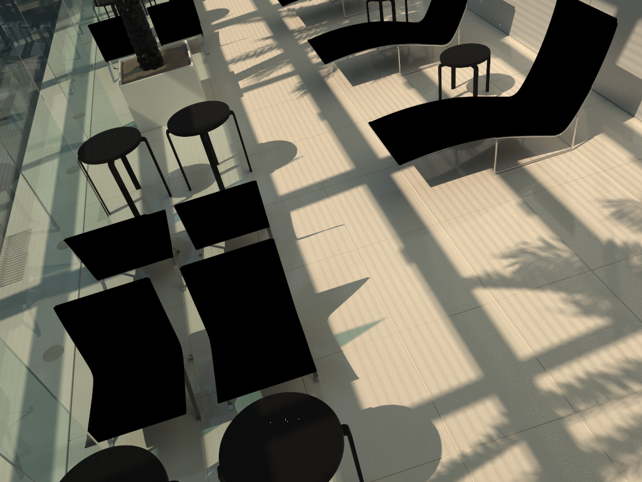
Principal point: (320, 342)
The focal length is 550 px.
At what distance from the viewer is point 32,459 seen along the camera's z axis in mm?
3378

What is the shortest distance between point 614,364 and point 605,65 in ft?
13.0

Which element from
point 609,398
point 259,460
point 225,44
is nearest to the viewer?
point 259,460

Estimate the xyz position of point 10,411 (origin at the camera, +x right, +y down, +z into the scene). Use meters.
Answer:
(-1.73, 0.38, 3.05)

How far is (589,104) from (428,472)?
4798 mm

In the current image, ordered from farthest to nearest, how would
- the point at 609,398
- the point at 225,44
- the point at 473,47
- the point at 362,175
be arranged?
1. the point at 225,44
2. the point at 473,47
3. the point at 362,175
4. the point at 609,398

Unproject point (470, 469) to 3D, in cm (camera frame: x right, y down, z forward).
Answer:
(94, 80, 345)

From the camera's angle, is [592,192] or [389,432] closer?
[389,432]

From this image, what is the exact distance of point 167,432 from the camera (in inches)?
160

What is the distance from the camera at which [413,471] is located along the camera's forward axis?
3514 millimetres

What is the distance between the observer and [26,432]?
320 centimetres

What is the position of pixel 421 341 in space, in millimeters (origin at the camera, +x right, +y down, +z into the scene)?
(775, -13, 4210)

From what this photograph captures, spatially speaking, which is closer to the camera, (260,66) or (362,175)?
(362,175)

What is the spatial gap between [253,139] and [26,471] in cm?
486

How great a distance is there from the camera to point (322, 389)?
13.4 ft

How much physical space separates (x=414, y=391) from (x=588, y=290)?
163 cm

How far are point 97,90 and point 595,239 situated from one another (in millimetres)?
6356

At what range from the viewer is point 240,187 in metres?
4.53

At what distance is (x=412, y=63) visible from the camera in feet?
24.4

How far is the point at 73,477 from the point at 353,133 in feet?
16.5

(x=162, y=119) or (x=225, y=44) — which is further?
(x=225, y=44)

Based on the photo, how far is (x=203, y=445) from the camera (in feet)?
12.9

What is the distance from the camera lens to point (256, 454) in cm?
290
